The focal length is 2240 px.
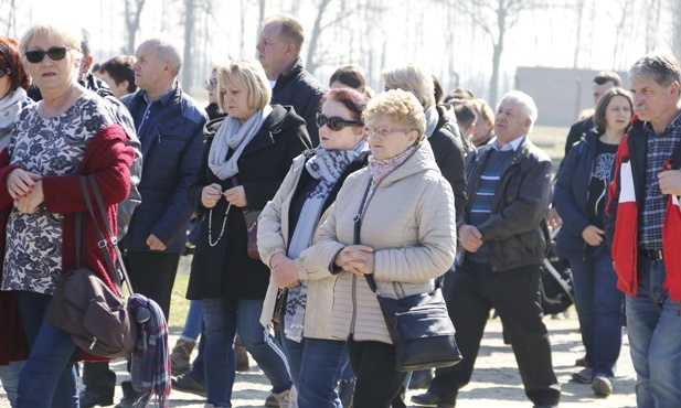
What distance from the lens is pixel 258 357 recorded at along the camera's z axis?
12578 mm

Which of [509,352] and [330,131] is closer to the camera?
[330,131]

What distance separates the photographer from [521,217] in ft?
46.8

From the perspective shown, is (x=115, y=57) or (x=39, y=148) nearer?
(x=39, y=148)

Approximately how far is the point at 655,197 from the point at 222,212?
2.72 m

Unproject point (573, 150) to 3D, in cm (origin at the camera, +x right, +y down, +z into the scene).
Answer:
(183, -42, 1761)

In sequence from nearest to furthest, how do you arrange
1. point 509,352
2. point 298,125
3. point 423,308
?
point 423,308, point 298,125, point 509,352

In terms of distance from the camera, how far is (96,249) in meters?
9.82

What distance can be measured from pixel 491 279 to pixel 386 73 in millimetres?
1813

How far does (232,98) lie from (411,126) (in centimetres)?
266

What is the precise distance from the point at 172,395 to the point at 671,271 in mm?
4962

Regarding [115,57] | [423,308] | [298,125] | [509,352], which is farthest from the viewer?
[509,352]

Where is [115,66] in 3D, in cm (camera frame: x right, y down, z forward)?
(-166, -102, 1653)

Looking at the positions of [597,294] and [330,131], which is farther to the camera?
[597,294]

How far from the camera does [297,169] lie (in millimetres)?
11023

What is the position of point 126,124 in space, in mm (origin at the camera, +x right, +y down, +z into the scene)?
(-1005, -376, 10500)

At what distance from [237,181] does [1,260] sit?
8.59 feet

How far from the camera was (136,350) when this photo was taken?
390 inches

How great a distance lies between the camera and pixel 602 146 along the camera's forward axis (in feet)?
56.3

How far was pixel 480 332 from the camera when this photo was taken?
14781mm

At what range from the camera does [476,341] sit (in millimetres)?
14742

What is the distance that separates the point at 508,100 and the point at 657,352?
441cm

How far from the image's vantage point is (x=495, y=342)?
2123cm
